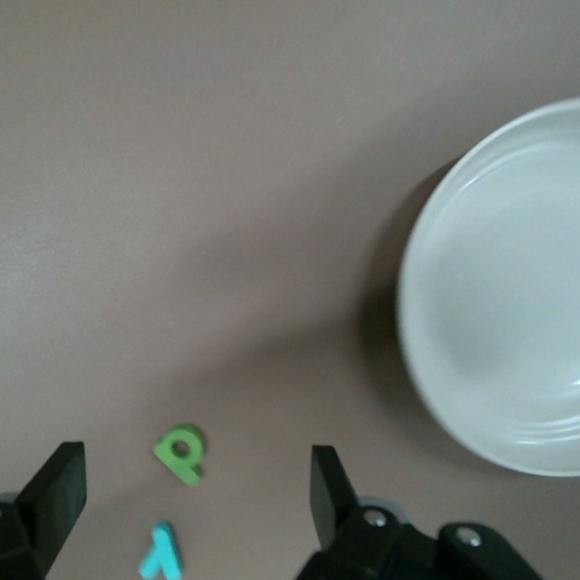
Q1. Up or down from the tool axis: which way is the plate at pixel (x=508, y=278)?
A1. Move up.

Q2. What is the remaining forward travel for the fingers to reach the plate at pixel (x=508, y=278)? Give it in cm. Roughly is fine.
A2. Around 10 cm to go.

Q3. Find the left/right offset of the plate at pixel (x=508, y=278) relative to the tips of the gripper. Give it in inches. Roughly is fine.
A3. 7 in right or so.

